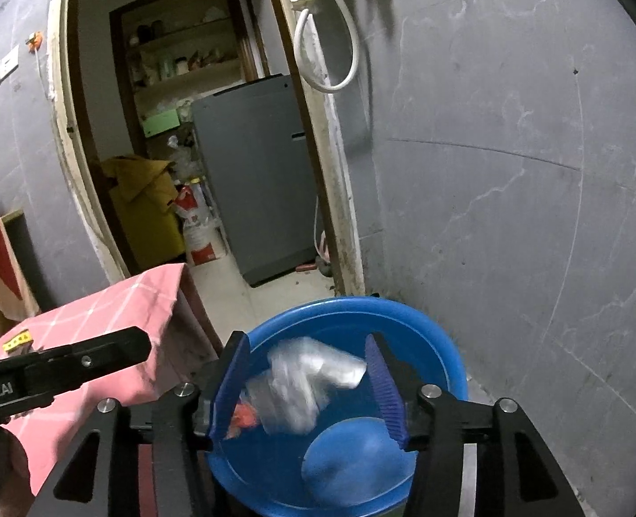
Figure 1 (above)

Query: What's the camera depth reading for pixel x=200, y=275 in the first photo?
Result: That's 1.463 m.
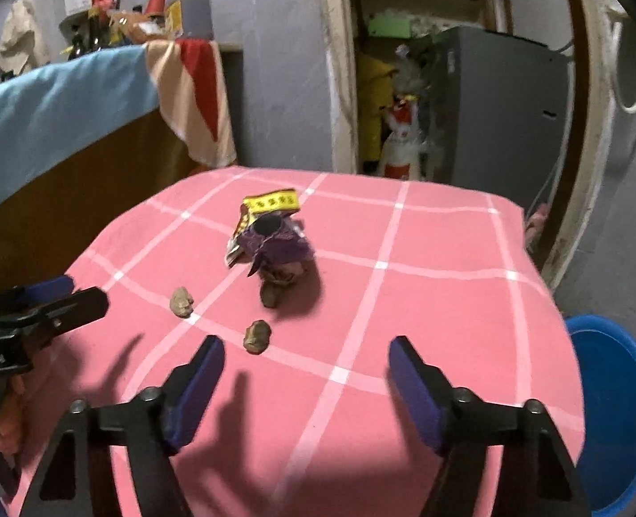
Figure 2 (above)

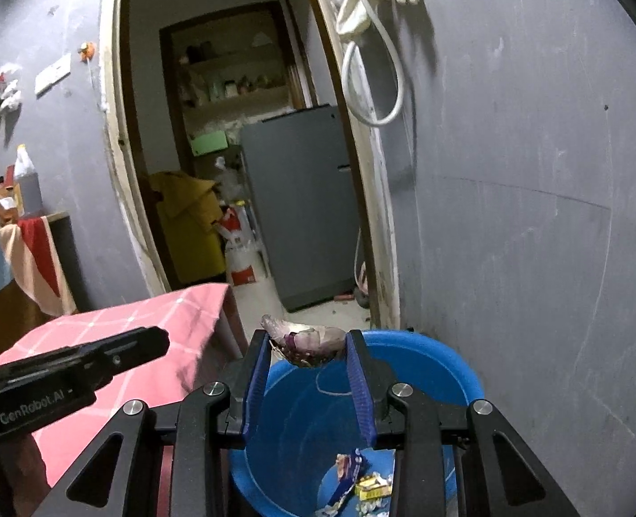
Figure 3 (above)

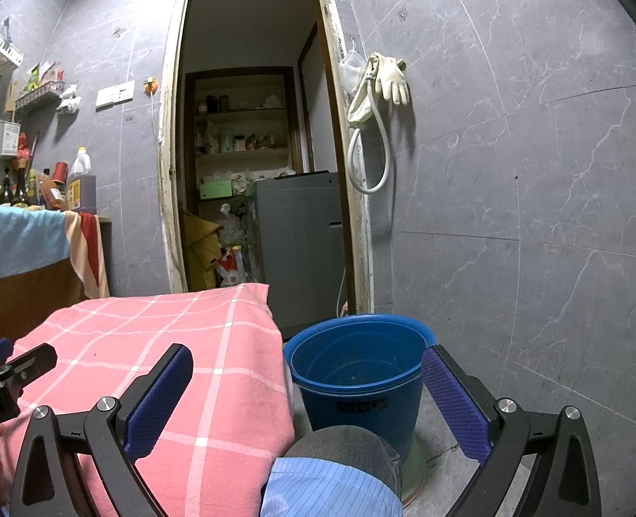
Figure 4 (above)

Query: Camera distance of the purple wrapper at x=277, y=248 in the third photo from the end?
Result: Approximately 0.136 m.
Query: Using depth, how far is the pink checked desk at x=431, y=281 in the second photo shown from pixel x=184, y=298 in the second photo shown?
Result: approx 0.179 m
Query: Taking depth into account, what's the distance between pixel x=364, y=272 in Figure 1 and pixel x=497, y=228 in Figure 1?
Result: My estimate is 0.550 m.
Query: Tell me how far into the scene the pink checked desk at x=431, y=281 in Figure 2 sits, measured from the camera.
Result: Its depth is about 0.188 m.
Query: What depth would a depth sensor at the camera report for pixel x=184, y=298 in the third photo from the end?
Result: Roughly 0.179 m from the viewpoint.
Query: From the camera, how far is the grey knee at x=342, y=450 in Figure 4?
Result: Somewhere near 0.172 m.
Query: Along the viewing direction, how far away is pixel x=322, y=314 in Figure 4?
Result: Pixel x=322, y=314 in Figure 4 sits about 1.453 m away.
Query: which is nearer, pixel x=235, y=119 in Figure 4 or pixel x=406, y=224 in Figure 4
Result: That's pixel x=406, y=224 in Figure 4.
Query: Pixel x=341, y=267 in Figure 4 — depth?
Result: Estimated at 1.456 m.
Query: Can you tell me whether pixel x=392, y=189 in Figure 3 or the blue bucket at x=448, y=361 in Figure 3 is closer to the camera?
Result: Closer: the blue bucket at x=448, y=361 in Figure 3
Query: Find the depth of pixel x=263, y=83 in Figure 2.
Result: 0.557 m from the camera.
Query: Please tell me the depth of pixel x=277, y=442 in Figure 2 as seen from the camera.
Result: Roughly 0.107 m.
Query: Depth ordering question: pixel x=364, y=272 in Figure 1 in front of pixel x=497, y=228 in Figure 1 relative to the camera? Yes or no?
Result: No.
